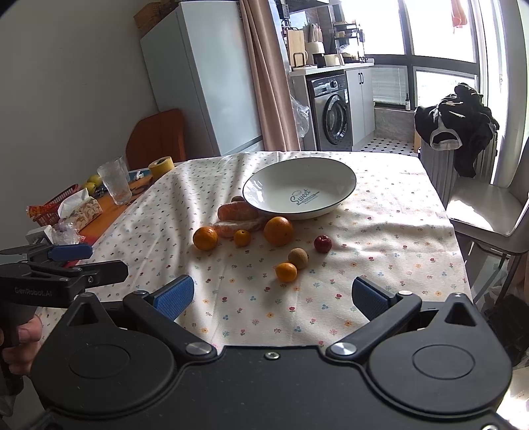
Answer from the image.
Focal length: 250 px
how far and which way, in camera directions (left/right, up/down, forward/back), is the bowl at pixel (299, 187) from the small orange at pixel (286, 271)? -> 3.8 cm right / 12.8 cm up / 18.5 cm forward
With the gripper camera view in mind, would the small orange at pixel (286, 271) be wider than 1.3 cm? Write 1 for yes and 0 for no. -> 1
